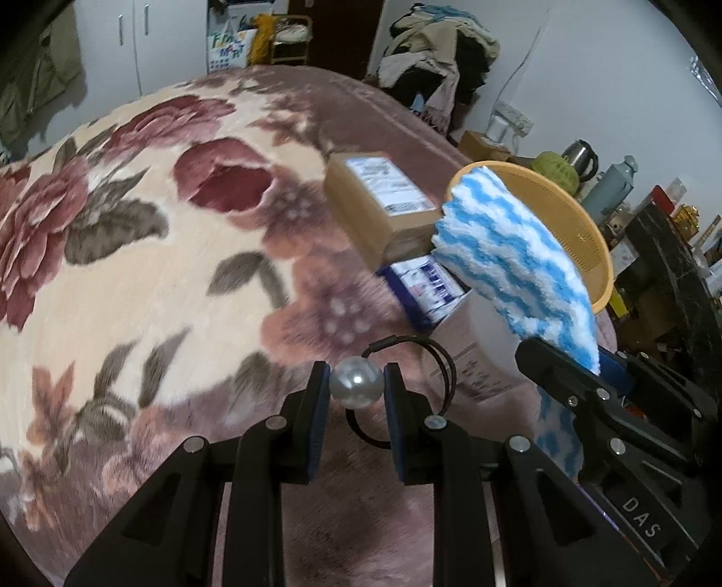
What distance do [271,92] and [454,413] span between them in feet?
2.723

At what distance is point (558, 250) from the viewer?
0.102m

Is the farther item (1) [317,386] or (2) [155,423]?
(2) [155,423]

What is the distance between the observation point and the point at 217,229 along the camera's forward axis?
13.01 inches

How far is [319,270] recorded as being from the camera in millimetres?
329

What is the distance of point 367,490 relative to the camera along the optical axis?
21.6 cm

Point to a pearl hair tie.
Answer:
(356, 383)

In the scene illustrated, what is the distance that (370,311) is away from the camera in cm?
31.6

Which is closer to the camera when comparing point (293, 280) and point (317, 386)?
point (317, 386)

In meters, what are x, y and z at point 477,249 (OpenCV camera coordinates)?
(0.058, -0.026, 0.128)

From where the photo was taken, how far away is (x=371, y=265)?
353 mm

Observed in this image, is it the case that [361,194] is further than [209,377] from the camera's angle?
Yes

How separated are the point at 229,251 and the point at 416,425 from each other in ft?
1.051

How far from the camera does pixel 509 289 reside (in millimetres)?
123

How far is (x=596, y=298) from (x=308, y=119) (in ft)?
2.051

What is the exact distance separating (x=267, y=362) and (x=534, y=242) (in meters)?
0.254

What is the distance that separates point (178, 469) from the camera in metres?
0.053

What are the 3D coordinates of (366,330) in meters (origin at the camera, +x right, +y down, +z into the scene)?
(0.006, 0.031, 0.301)
